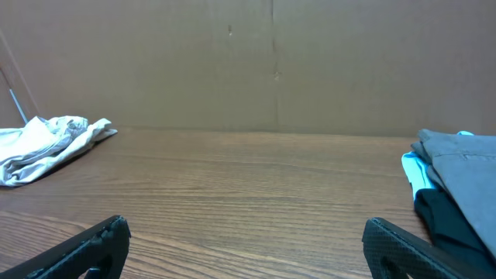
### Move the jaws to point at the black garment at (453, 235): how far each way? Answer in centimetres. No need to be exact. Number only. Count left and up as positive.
[-23, -14]

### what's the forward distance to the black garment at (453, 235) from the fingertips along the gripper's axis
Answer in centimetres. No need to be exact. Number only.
14

